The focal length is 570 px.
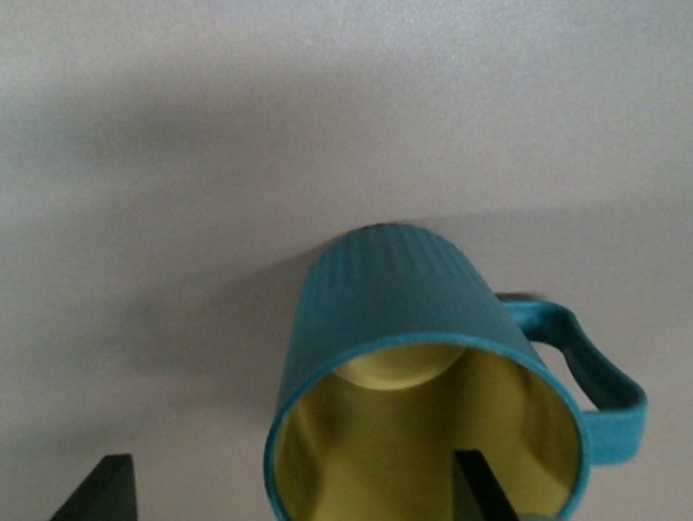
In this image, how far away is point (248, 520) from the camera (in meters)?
0.276

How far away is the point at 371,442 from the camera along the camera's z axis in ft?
0.698

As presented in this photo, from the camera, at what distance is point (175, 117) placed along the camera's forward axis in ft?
0.681

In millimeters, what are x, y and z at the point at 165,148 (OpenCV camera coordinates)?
(-69, -43, 212)

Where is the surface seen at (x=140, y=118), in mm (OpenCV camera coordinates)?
(-77, -53, 208)

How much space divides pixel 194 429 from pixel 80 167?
4.94 inches

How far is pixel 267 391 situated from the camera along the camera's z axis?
9.86 inches

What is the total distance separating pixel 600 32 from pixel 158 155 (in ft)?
0.548

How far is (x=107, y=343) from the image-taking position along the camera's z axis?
0.788ft

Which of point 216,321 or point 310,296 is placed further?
point 216,321

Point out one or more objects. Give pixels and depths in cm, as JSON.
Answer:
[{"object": "cup", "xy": [434, 416], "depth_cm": 22.2}]

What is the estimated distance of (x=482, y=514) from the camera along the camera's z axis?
0.394ft

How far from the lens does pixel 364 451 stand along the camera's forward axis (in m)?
0.208

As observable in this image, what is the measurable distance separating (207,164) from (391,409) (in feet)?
0.401

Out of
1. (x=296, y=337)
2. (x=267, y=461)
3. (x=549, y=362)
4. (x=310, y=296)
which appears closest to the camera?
(x=267, y=461)

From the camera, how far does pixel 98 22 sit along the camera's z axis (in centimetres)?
19.6

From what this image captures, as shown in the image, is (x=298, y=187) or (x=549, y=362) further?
(x=549, y=362)

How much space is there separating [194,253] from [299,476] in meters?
0.099
